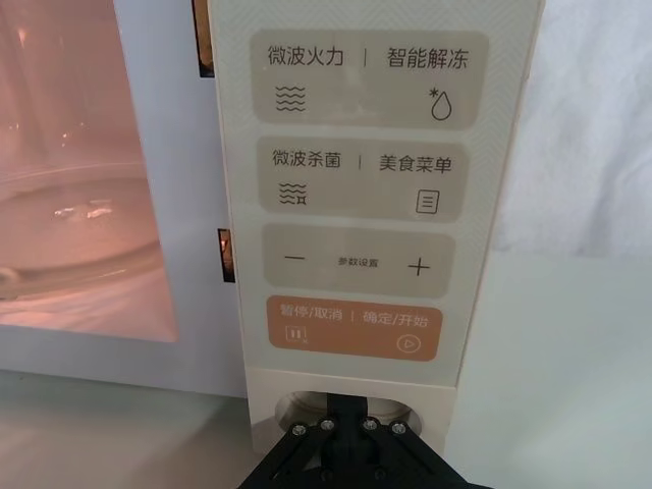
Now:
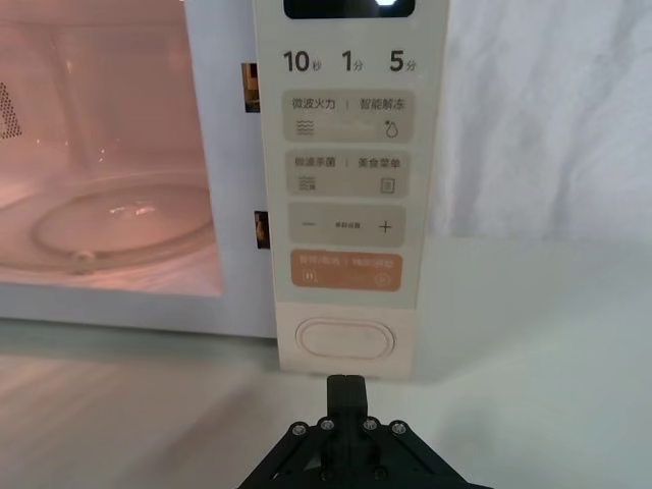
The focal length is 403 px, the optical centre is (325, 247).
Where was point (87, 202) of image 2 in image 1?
[32, 198]
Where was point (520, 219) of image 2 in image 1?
[551, 228]
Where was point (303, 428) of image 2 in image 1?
on the gripper
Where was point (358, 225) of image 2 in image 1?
[374, 263]
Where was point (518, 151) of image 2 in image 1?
[554, 148]
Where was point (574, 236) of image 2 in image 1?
[613, 250]
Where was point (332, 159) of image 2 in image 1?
[336, 155]
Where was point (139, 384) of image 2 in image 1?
[54, 466]
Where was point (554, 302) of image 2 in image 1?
[613, 342]
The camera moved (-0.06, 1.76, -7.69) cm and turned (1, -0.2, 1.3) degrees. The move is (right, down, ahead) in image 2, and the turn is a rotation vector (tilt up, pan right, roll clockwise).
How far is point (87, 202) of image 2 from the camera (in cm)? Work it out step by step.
Match in image 1: (32, 198)
Lens distortion: small
With the camera's turn undone = (32, 198) rotated by (-1, 0.2, -1.3) degrees = (34, 212)
Shift in x = 34 − 87 = -53 px
Pixels from centre = 34 − 325 = -291 px
Depth = (focal length × move right − pixels from centre × move ahead) ÷ shift = (403 × (-0.06) − (-291) × (-7.69)) ÷ (-53) = (-24.18 − 2237.79) ÷ (-53) = -2261.97 ÷ (-53) = 42.7 cm
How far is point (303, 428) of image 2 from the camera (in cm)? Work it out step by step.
Match in image 1: it moves with the camera, so can't triangulate
Depth by eye ≈ 13.9 cm
